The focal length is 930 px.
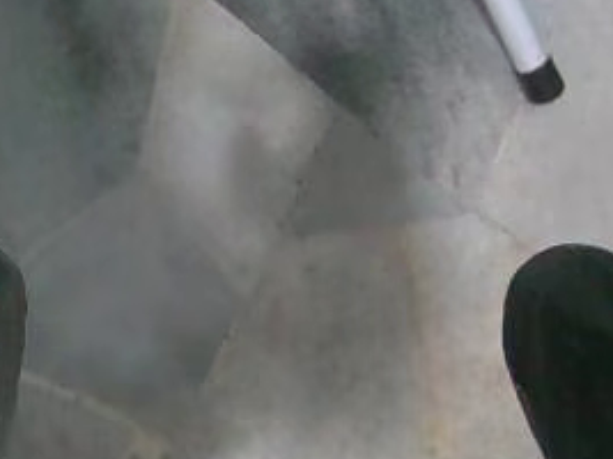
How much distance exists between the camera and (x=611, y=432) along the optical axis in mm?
84

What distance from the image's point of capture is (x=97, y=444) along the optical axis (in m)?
0.636

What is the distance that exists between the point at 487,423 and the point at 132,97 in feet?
1.141

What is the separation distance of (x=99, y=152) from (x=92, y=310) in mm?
113

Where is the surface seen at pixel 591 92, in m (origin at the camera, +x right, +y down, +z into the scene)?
(0.210, -0.104, 0.737)

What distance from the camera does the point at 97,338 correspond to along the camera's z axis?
64.3 cm

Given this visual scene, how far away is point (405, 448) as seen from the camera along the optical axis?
683 mm

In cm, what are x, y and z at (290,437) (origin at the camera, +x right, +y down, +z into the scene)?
(-1.4, 14.6, 66.6)

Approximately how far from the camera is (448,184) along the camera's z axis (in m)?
0.708

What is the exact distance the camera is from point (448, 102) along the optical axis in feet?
2.337

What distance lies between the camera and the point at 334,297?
681 mm

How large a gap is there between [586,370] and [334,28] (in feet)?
2.073

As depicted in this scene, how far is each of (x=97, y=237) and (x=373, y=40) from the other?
0.821 feet

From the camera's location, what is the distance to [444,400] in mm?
692

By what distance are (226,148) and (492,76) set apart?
0.683ft

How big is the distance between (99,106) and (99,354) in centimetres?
17.6

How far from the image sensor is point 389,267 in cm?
69.2

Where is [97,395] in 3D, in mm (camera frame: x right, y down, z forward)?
(-147, 115, 639)
